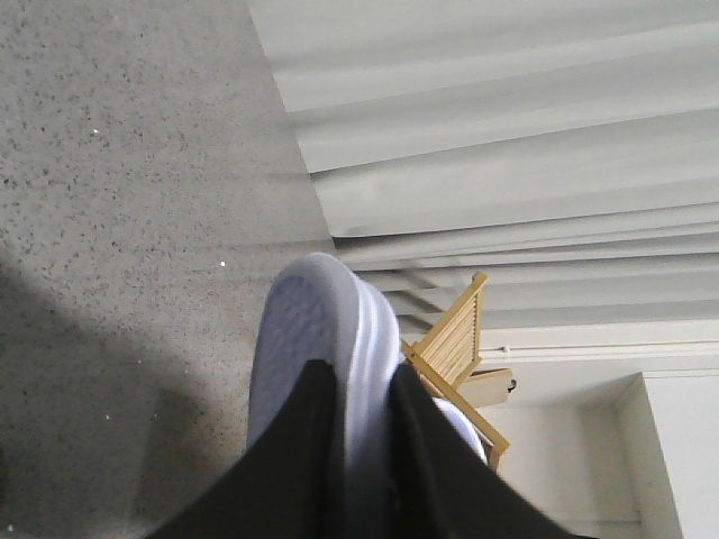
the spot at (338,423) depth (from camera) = 9.6 cm.
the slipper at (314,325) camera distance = 13.3 cm.
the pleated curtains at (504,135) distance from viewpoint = 81.3 cm.
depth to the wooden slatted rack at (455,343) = 117.9 cm.
